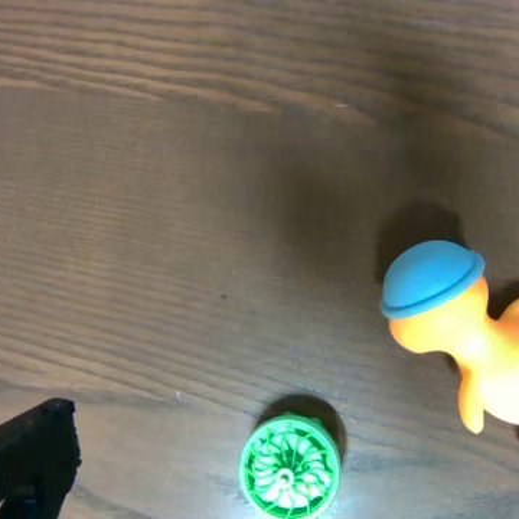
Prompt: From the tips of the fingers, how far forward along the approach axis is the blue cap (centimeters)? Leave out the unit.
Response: 12.0

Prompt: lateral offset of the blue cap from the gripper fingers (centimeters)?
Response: 6.6 right

